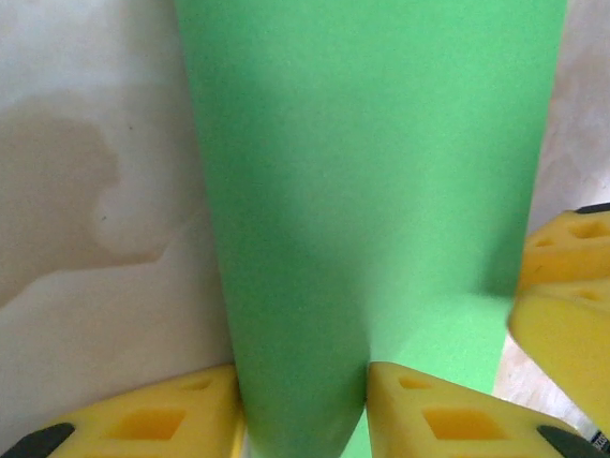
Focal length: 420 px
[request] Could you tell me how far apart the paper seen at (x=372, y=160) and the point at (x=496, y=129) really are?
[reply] 4.3 centimeters
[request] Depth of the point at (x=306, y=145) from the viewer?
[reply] Roughly 6.4 centimeters from the viewpoint.
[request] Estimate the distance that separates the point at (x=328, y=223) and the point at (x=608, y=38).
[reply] It's about 16.2 centimeters.
